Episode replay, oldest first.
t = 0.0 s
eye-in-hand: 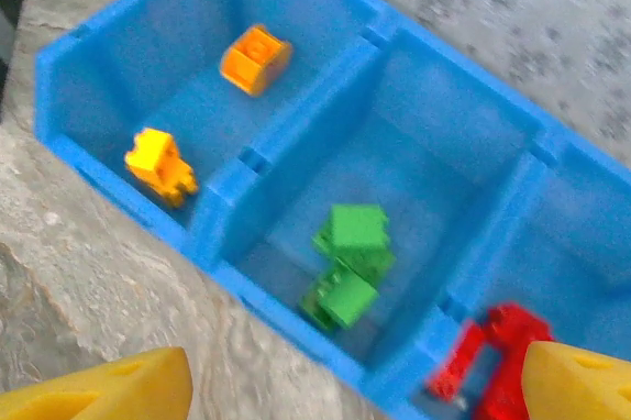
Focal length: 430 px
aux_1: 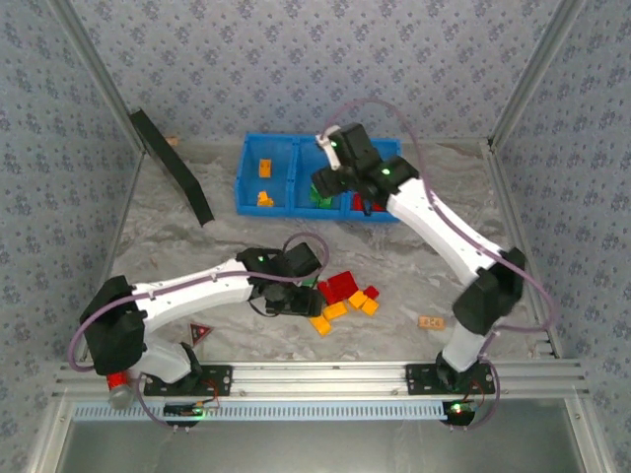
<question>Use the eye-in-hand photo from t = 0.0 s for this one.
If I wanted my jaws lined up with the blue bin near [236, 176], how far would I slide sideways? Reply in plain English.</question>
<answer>Just about 72 mm to the left.</answer>
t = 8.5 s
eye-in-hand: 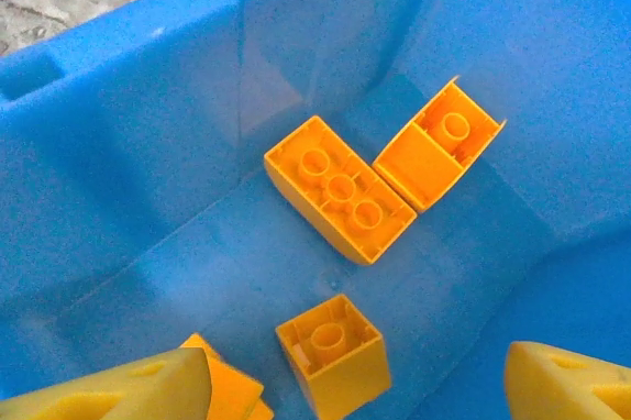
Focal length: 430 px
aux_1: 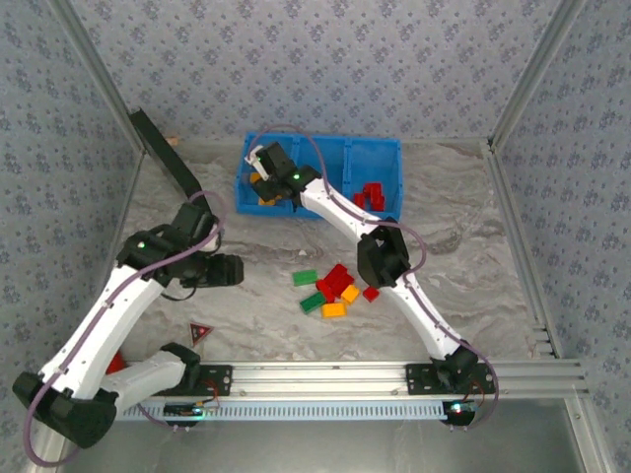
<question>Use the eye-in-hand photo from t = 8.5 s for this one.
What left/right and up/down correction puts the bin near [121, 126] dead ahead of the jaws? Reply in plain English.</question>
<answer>58 mm to the left and 44 mm up in the gripper's own frame.</answer>
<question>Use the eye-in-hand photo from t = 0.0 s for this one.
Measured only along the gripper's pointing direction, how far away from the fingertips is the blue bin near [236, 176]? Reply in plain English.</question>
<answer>About 177 mm.</answer>
